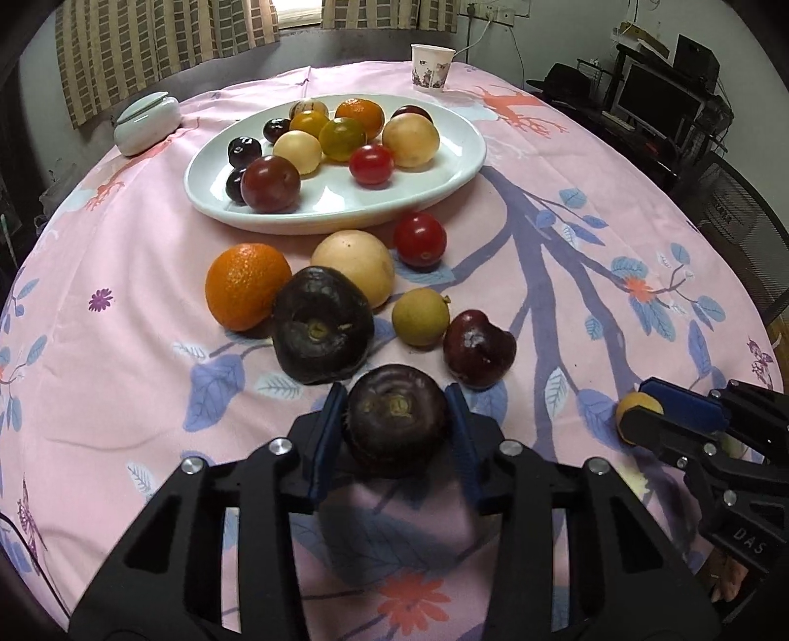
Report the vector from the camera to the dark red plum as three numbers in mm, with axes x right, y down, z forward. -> (34, 14, 119)
